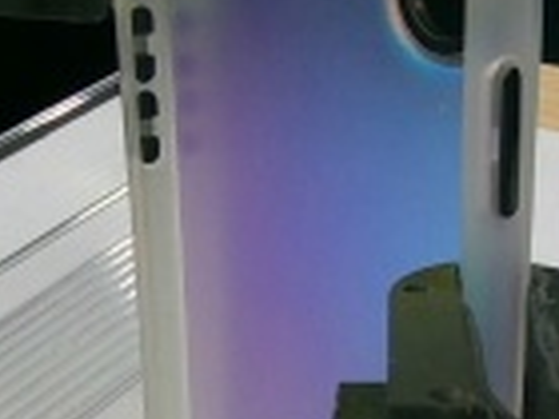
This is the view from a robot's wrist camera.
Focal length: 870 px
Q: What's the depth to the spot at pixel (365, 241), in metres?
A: 0.163 metres.
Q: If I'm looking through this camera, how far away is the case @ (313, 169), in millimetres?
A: 166 millimetres.
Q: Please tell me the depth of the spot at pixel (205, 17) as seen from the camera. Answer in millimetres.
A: 170 millimetres.
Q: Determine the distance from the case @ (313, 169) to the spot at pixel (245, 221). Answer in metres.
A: 0.018 metres.
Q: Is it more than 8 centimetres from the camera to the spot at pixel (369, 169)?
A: Yep.
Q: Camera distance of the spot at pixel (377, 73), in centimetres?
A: 15.4 centimetres.
